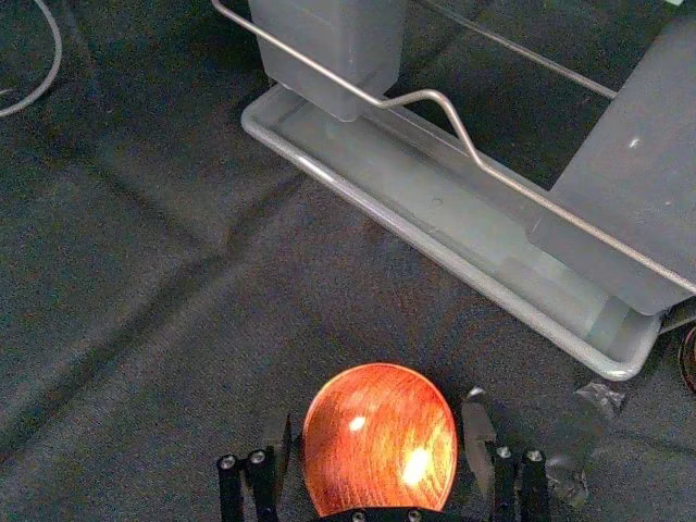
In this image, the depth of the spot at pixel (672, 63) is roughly 9.8 cm.
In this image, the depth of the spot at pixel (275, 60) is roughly 19.5 cm.
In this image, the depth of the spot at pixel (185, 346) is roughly 20.8 cm.
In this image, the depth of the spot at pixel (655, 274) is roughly 14.5 cm.
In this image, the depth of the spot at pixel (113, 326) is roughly 21.2 cm.
